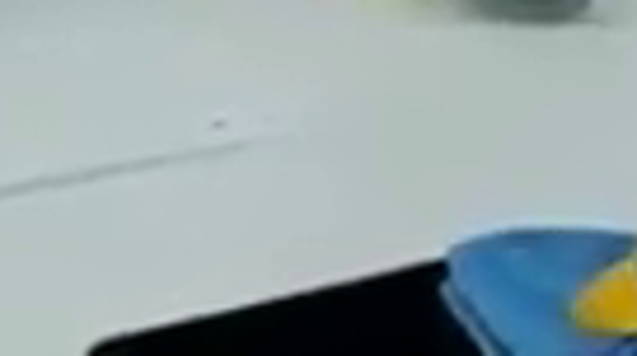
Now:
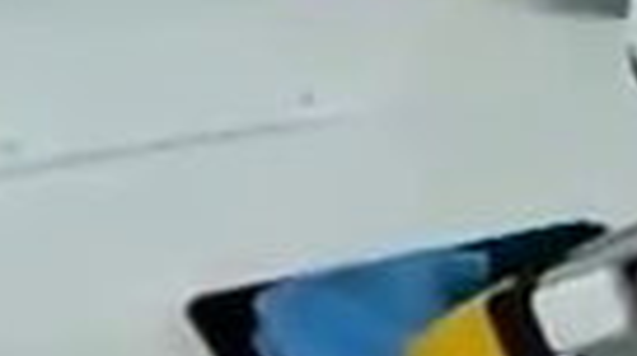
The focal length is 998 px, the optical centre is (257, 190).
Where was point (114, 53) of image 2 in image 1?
[26, 82]
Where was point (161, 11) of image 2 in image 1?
[76, 36]
